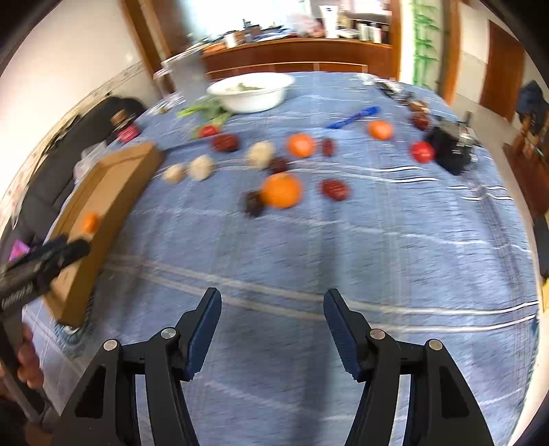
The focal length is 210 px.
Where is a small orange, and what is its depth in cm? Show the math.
Pixel: (281, 189)
Endpoints: (260, 195), (302, 186)
Size in the image = √((302 - 260)² + (195 - 186)²) = 43 px
Actual size ≈ 4.1 cm
Distance = focal length · actual size / size in the image = 210 · 4.1 / 43 = 20.0 cm
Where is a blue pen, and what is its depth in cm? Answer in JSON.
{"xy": [372, 110], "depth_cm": 28.3}
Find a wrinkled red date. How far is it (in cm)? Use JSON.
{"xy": [223, 141], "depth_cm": 26.2}
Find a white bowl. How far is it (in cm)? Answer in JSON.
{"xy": [237, 106], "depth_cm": 31.3}
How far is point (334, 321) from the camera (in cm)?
9.3
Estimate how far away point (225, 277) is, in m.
0.178
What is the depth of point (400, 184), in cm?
19.7
